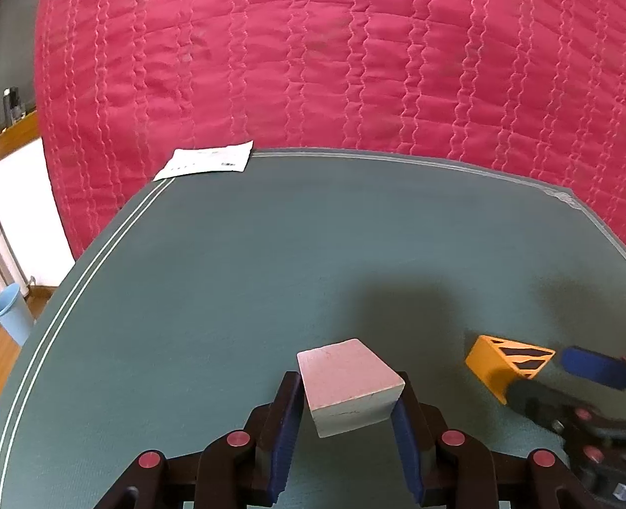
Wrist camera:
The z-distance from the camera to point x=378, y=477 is 12.1 cm.
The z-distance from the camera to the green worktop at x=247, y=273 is 24.8 cm.
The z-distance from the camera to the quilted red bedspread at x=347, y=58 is 44.4 cm.
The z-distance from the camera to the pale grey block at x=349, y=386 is 9.3 cm.
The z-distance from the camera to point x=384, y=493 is 11.4 cm.
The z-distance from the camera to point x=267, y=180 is 39.6 cm.
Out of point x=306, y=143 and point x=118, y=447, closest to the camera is point x=118, y=447.
